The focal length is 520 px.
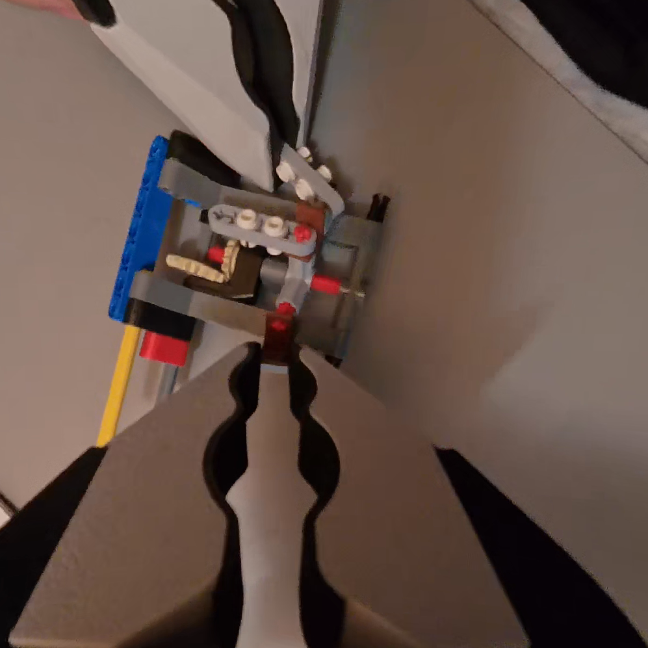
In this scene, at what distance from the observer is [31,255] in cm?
17.8

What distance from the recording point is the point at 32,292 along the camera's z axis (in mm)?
178

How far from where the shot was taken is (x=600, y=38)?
19.8 cm

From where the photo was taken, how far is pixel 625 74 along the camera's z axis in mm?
199

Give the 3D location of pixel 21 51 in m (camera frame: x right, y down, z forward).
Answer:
(-0.099, -0.085, 0.176)

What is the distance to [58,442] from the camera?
0.588 ft

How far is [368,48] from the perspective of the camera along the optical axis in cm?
17.1

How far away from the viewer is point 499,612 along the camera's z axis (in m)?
0.07

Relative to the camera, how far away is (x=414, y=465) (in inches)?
3.63

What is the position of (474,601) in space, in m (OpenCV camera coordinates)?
(0.020, 0.038, 0.067)

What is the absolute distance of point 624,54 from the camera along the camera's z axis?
0.643 feet
